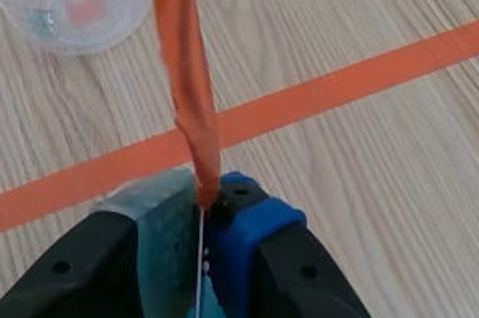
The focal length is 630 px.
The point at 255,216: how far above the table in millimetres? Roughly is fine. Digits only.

170

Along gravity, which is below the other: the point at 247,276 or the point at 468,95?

point at 468,95

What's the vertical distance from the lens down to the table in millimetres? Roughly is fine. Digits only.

268

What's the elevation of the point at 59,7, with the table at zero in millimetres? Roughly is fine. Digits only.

47

